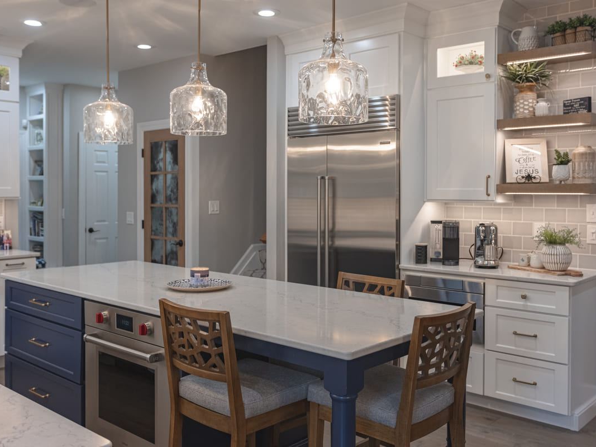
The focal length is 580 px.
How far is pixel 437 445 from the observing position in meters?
3.16

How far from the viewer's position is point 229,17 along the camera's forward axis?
14.0ft

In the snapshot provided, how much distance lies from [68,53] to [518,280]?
444 cm

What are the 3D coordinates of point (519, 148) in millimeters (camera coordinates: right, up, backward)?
(1509, 511, -3970)

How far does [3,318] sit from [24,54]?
2.50 metres

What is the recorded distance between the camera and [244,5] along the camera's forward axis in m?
3.98

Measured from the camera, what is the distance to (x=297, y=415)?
230 cm

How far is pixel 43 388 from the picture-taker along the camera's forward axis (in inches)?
124

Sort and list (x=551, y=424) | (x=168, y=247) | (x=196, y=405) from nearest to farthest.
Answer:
(x=196, y=405), (x=551, y=424), (x=168, y=247)

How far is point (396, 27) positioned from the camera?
405 cm

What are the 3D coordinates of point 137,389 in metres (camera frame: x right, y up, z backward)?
(-0.71, -0.73, -2.57)

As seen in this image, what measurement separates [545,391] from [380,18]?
2677 millimetres

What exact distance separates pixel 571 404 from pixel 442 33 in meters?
2.58

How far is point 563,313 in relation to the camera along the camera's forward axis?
11.1 ft

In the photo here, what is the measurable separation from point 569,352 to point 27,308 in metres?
3.09

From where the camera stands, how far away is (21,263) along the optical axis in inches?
190

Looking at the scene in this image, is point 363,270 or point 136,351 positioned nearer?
point 136,351

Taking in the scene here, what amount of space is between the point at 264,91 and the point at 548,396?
12.7ft

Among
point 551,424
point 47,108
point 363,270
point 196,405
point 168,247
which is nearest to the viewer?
point 196,405

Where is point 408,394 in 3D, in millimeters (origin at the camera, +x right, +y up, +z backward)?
(370, -572, -1952)

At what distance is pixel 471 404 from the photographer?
3.85m

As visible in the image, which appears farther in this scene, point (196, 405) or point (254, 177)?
point (254, 177)

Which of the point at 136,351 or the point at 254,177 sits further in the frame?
the point at 254,177
